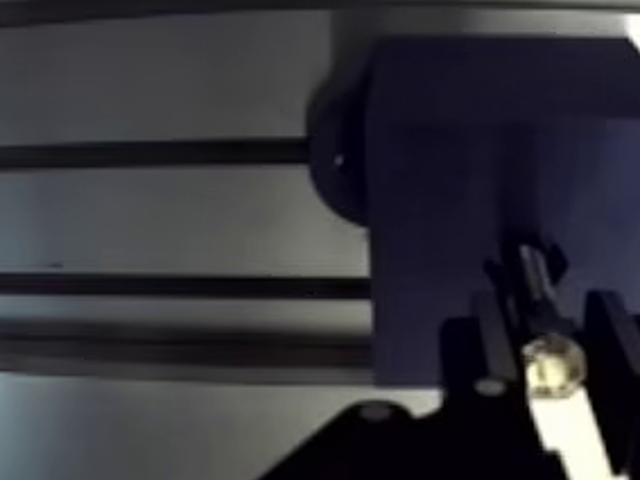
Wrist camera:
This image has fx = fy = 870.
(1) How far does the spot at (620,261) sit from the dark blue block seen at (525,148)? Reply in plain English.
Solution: Around 0.037 m, point to point.
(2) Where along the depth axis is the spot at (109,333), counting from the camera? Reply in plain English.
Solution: It's about 0.317 m away.
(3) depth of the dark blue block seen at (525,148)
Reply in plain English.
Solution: Depth: 0.189 m.
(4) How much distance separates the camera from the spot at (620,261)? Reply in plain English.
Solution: Close to 0.197 m.
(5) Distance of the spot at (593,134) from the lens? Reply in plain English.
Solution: I'd estimate 0.186 m.
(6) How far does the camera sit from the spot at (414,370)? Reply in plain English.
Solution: The camera is 0.210 m from the spot at (414,370).
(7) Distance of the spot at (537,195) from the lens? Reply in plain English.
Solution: About 0.193 m.
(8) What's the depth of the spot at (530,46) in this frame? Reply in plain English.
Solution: Its depth is about 0.235 m.
